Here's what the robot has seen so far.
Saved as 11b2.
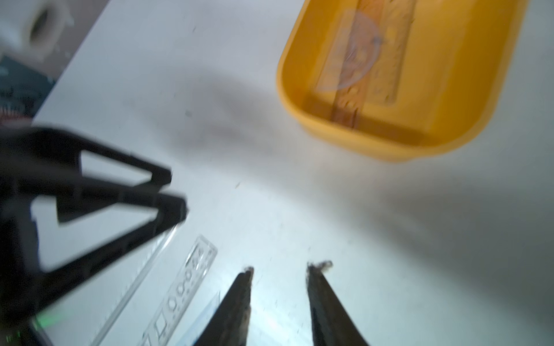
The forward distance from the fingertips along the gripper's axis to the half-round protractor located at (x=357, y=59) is 198 mm.
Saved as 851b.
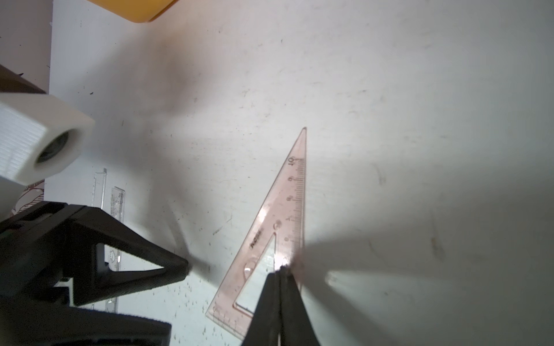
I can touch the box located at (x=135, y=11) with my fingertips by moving 128 mm left, 129 mm up and 151 mm forward.
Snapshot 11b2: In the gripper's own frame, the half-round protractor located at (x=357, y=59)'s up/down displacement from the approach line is 96 mm up.
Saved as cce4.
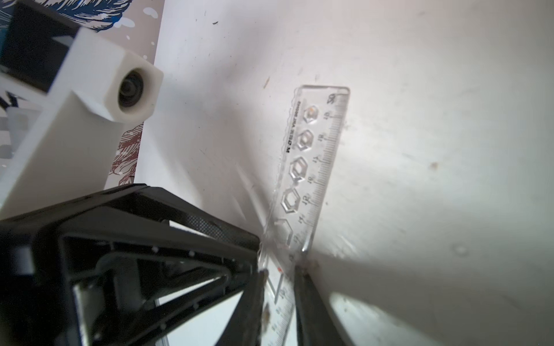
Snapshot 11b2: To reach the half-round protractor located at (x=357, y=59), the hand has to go right.
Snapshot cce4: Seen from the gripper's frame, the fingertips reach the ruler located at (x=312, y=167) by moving 17 mm right, 46 mm up and 25 mm forward.
